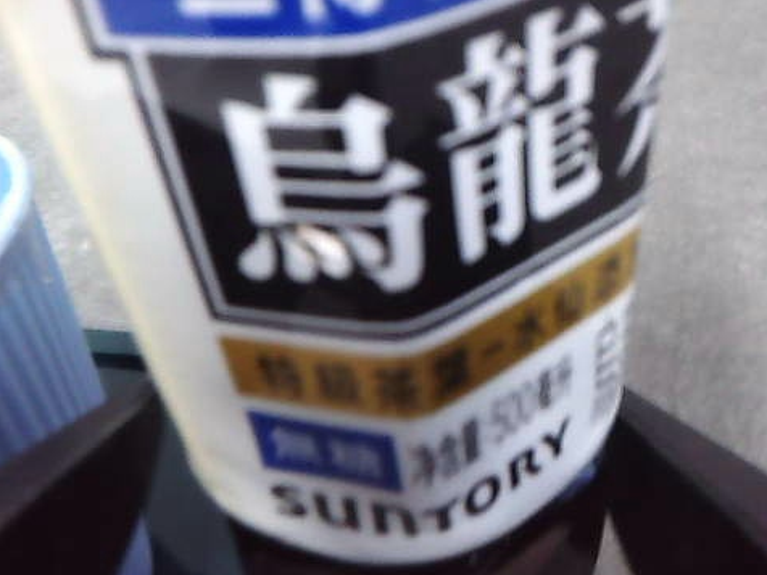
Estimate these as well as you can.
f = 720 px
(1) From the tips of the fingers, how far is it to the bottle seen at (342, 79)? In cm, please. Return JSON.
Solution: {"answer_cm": 8.5}
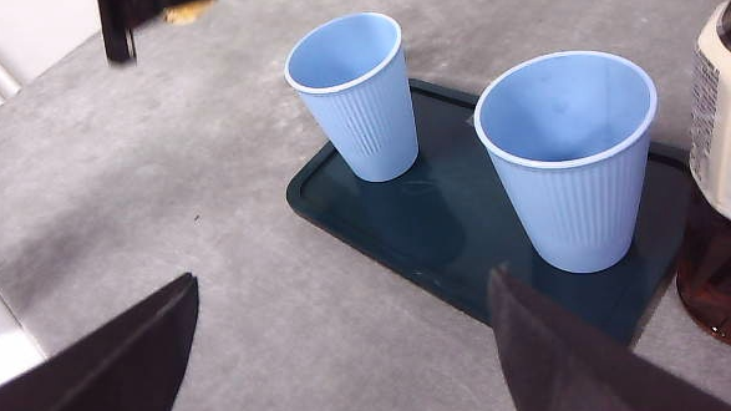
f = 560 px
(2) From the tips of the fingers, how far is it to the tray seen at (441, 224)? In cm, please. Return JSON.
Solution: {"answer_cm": 25.5}
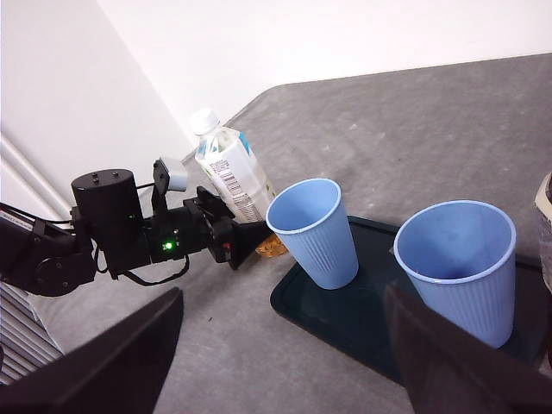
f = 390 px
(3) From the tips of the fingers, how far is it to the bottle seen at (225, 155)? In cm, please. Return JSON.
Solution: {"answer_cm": 30.2}
